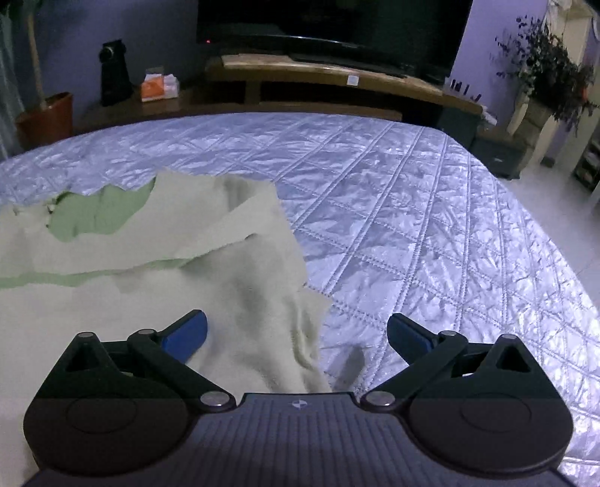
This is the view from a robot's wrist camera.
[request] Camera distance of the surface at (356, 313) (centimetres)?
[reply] 17.9
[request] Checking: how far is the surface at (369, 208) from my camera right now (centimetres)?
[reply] 25.3
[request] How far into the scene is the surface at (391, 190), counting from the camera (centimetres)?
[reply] 28.1
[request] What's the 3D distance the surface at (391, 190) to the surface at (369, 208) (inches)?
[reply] 1.9
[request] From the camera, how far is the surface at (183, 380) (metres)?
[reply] 0.063
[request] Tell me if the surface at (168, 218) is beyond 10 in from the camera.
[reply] Nope
